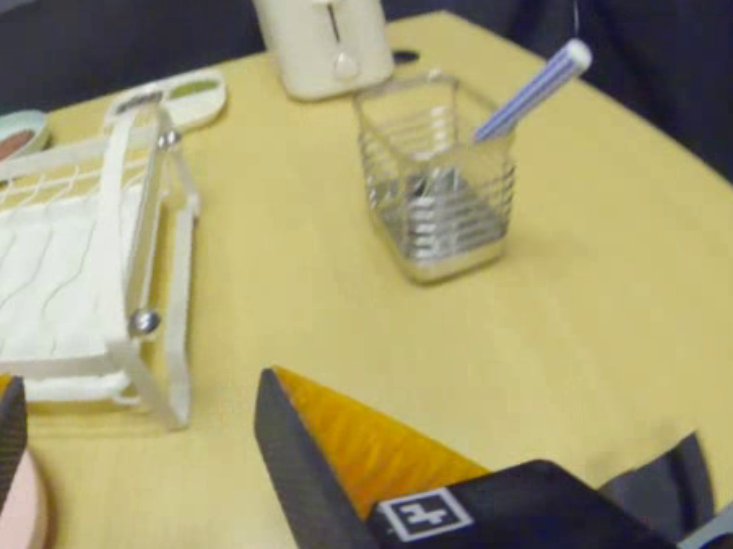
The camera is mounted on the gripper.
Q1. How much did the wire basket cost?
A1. The photo doesn't show what the wire basket cost, so I can't tell.

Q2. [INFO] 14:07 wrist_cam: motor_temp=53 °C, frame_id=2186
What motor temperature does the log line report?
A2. The log line reports a motor temperature of 53 °C.

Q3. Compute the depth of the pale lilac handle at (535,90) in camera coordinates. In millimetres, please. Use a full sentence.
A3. The pale lilac handle at (535,90) appears at a camera distance of 228 millimetres.

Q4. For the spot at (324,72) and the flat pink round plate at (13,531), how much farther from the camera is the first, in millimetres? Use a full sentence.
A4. The front-to-back separation from the flat pink round plate at (13,531) back to the spot at (324,72) is 310 millimetres.

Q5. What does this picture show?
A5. It shows a gripper's view of a light wood-toned table with a wire basket, a white rack, small dishes and a cream appliance on it.

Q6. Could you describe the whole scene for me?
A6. A yellowish tabletop holds a metal wire basket with a striped handle sticking out of it, a white rack on the left, and a cream appliance and small dishes toward the back. Dark gripper fingers with orange inner surfaces reach in from the bottom, and the background behind the table is dark.

